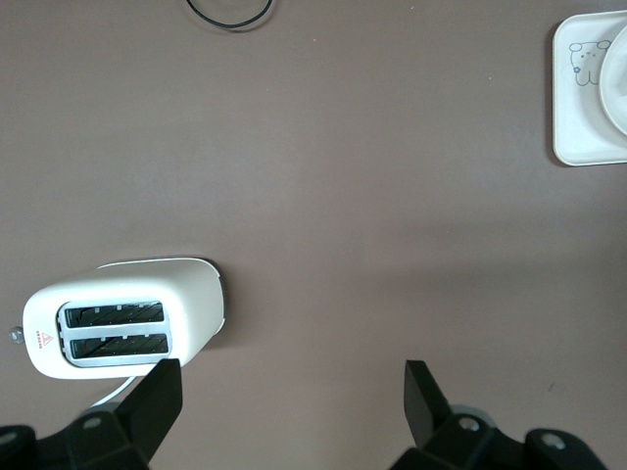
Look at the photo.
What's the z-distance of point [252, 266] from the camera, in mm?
628
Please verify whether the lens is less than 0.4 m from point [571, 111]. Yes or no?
no
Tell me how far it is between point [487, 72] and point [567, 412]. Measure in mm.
576
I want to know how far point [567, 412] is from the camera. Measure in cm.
63.5
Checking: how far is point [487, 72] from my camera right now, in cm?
58.3
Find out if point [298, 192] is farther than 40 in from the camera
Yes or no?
no
